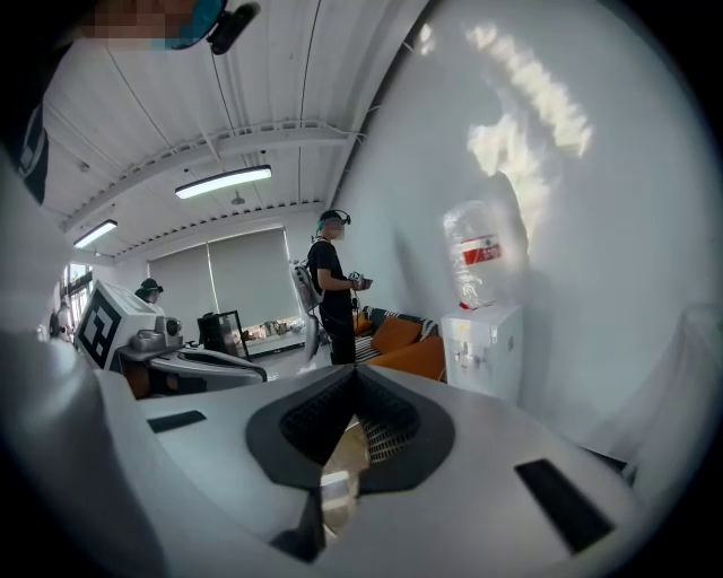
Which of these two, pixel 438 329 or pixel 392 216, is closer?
pixel 438 329

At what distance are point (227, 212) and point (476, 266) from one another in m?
3.926

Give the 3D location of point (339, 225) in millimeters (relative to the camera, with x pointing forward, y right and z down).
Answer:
(1447, -179, -508)

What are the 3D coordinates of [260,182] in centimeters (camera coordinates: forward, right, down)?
(223.1, -156.4, -158.5)

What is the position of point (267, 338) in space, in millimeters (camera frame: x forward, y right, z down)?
(3057, -1840, 1097)

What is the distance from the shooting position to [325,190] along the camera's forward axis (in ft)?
10.101

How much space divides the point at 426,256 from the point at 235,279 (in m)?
3.548

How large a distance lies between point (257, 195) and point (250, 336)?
2.671 metres

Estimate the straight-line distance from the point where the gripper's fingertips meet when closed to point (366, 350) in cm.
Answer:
163.4

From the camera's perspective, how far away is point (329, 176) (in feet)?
8.646

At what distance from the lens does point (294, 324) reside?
10.733 ft

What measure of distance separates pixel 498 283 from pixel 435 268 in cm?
61.7

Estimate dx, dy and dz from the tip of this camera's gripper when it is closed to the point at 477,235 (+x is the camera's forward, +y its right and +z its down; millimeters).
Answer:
(489, 480, -245)

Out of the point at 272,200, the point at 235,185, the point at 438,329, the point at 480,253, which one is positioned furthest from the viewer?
the point at 272,200

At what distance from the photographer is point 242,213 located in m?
2.952

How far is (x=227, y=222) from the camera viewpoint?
2872 millimetres

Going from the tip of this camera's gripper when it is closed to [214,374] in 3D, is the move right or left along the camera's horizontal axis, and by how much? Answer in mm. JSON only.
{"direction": "left", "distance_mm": 117}

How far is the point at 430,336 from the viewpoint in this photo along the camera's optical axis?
1.280 m

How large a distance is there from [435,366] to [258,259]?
356.3 cm

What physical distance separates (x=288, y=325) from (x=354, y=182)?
283.7 cm

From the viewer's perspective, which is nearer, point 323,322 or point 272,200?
point 323,322

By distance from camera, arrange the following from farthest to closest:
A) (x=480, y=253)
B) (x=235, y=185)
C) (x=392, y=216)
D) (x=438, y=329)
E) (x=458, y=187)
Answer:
1. (x=235, y=185)
2. (x=392, y=216)
3. (x=438, y=329)
4. (x=458, y=187)
5. (x=480, y=253)

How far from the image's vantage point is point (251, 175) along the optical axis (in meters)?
1.506

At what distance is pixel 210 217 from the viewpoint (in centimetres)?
258.4

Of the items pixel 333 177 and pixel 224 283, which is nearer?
pixel 333 177

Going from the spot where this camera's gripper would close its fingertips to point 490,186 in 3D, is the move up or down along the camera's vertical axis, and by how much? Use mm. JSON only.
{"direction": "up", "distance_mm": 531}

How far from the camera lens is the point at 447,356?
785 mm
